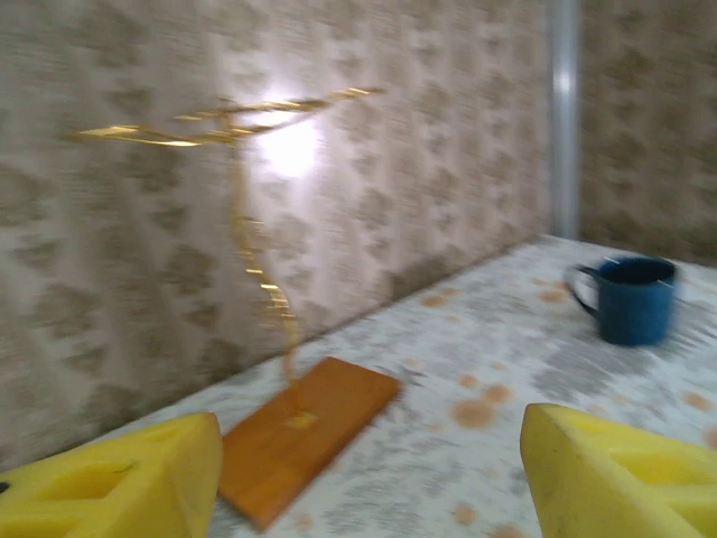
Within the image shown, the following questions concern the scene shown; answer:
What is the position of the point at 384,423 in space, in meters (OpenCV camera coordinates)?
(0.024, 0.164, 0.467)

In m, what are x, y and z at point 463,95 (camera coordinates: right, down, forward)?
(0.166, -0.286, 0.715)

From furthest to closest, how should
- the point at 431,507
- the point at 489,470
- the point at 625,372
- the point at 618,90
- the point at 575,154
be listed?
the point at 575,154
the point at 618,90
the point at 625,372
the point at 489,470
the point at 431,507

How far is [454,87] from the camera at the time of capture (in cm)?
70.1

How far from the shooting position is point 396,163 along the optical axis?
2.222 feet

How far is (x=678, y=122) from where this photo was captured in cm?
66.9

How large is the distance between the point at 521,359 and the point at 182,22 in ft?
1.81

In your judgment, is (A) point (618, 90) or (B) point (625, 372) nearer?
(B) point (625, 372)

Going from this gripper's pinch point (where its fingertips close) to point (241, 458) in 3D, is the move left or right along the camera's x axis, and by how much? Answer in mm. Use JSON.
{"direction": "left", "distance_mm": 121}

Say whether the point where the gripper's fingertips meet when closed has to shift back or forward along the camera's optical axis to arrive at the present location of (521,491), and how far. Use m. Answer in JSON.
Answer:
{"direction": "forward", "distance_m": 0.270}

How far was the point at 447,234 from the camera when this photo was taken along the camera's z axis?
2.525ft

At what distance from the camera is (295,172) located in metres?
0.59

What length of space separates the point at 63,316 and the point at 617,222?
889 millimetres

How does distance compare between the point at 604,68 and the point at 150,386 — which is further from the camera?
the point at 604,68

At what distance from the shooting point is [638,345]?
0.51 meters

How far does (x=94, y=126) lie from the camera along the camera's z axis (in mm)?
463

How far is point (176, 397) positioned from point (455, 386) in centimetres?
36.7

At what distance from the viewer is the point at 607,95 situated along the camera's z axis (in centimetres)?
74.6

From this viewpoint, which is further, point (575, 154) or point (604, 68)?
point (575, 154)

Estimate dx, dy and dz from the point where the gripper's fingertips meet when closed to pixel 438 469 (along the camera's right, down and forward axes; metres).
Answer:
(0.068, 0.149, 0.306)

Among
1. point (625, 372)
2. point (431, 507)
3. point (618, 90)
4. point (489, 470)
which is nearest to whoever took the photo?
point (431, 507)

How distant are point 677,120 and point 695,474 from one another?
2.598ft

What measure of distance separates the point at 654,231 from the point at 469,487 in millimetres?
620

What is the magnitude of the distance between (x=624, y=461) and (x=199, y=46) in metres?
0.56

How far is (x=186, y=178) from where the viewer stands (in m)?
0.52

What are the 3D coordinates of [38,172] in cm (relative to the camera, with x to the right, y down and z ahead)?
(-33.6, -10.1, 44.8)

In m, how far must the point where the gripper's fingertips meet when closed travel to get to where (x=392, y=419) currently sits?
0.40
